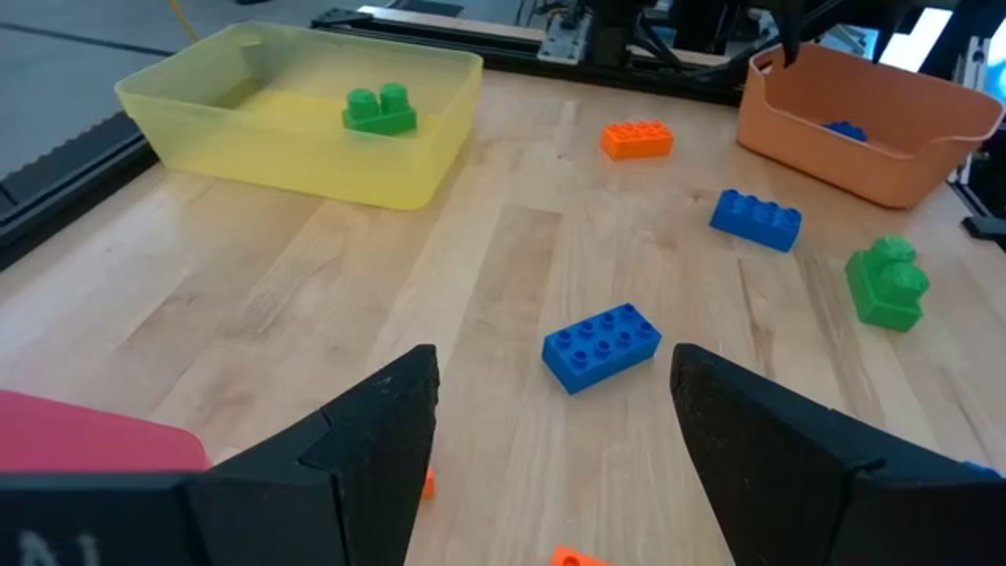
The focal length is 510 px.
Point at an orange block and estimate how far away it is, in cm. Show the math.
Position in the image: (631, 139)
Edge pixels: (601, 142), (673, 137)
Apparent size = √((673 − 601)² + (142 − 137)²) = 72 px
Physical size ≈ 7.0 cm
Depth = focal length × physical size / apparent size = 510 × 7.0 / 72 = 49.6 cm
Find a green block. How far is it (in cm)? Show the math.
Position in the image: (371, 117)
Edge pixels: (345, 109), (414, 109)
Apparent size = 414 − 345 = 69 px
Physical size ≈ 6.4 cm
Depth = focal length × physical size / apparent size = 510 × 6.4 / 69 = 47.3 cm
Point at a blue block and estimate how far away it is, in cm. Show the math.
Position in the image: (605, 343)
Edge pixels: (551, 369), (647, 323)
Apparent size = √((647 − 551)² + (369 − 323)²) = 106 px
Physical size ≈ 6.5 cm
Depth = focal length × physical size / apparent size = 510 × 6.5 / 106 = 31.3 cm
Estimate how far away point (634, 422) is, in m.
0.281
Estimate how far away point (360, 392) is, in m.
0.083
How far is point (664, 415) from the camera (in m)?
0.285
